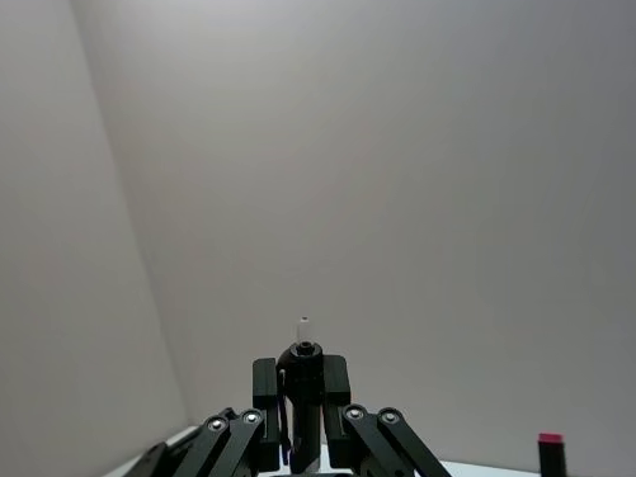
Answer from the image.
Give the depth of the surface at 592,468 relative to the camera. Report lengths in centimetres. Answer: approximately 49.4 centimetres
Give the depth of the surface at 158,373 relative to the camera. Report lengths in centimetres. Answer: approximately 87.4 centimetres
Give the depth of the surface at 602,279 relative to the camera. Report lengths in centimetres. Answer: approximately 45.2 centimetres
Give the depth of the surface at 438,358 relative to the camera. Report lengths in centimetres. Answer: approximately 57.4 centimetres
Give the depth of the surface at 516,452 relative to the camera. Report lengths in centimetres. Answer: approximately 53.8 centimetres
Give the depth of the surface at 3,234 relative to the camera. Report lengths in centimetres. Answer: approximately 68.0 centimetres
